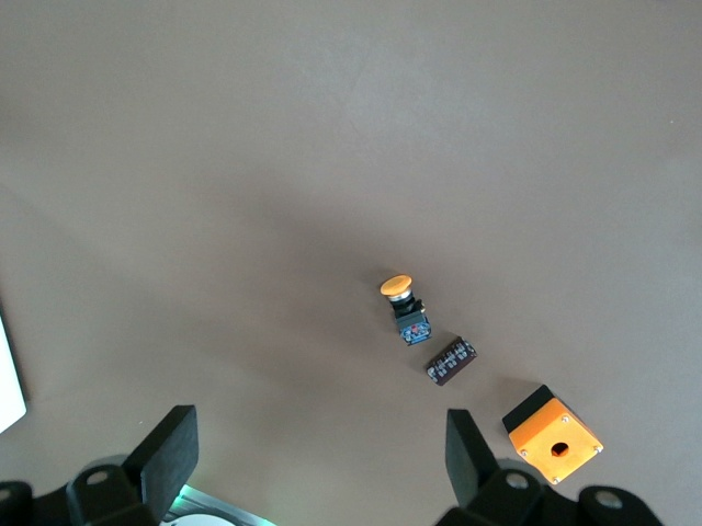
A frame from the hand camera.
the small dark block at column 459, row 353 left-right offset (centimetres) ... right: 14.3
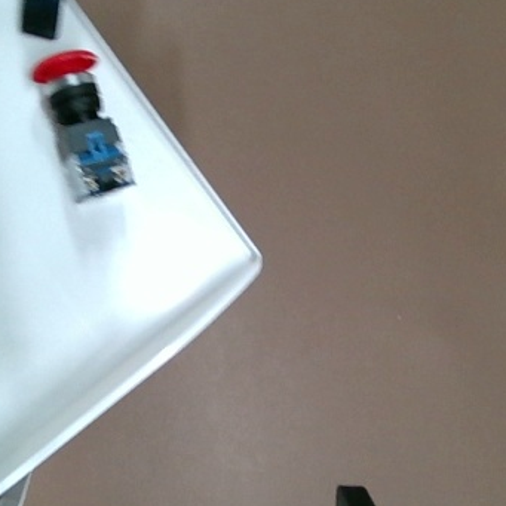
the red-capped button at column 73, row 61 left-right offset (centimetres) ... left: 6.3
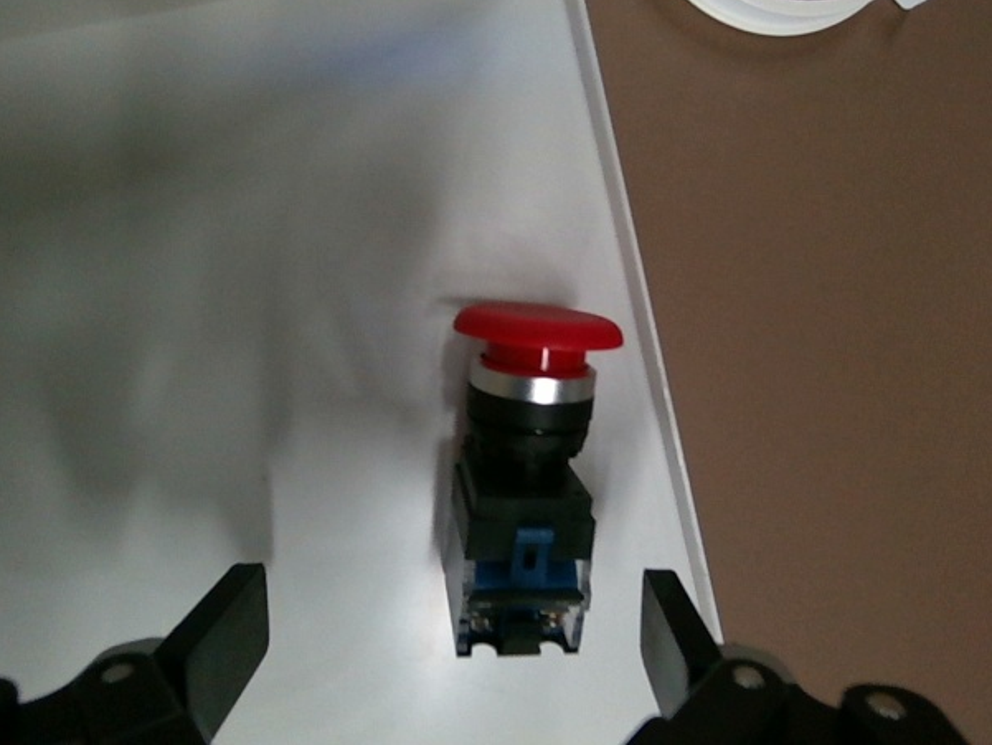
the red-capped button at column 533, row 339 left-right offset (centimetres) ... right: 1.7
